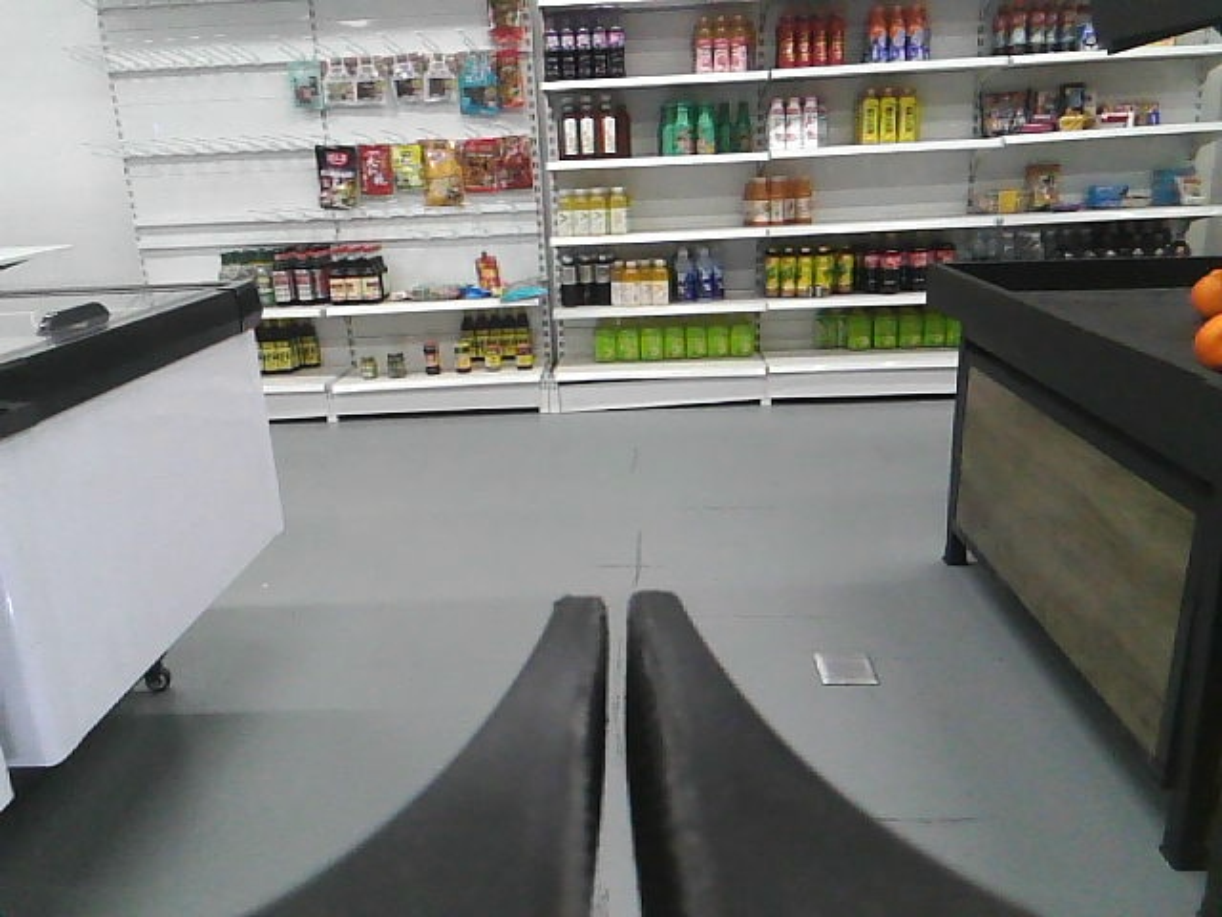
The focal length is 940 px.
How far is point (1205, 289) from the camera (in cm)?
152.4
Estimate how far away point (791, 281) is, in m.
3.888
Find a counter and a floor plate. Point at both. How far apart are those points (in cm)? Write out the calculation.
Counter: pixel (1070, 497), depth ≈ 166.9 cm
Floor plate: pixel (844, 669), depth ≈ 192.8 cm
Gap across the image ≈ 49.5 cm
Depth gap = 192.8 - 166.9 = 25.9 cm
Straight-line distance = √(gap across the image² + depth gap²) = √(49.5² + 25.9²) = 55.9 cm
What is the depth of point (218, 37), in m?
3.915
